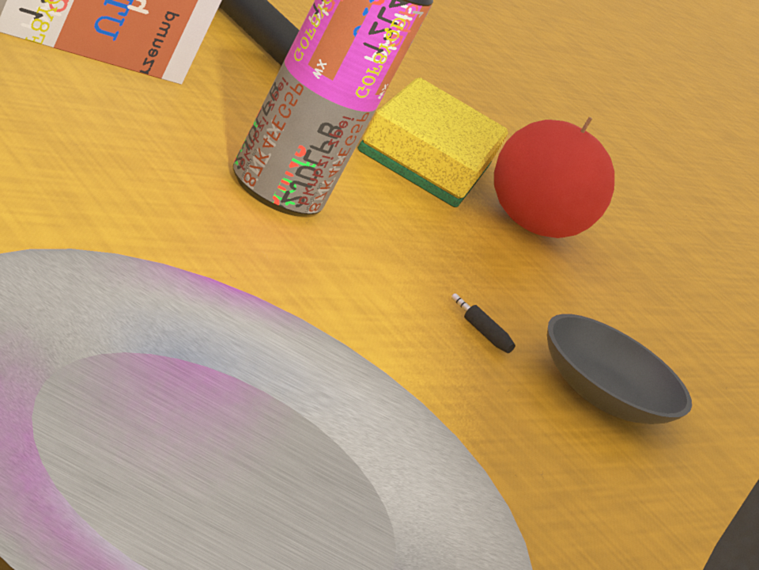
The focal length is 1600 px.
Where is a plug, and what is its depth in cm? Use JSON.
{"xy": [485, 325], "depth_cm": 81.5}
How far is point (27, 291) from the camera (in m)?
0.62
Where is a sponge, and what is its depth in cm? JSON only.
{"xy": [433, 141], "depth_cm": 95.0}
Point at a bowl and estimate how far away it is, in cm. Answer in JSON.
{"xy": [616, 371], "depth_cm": 85.1}
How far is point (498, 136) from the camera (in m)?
1.02
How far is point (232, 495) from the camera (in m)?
0.58
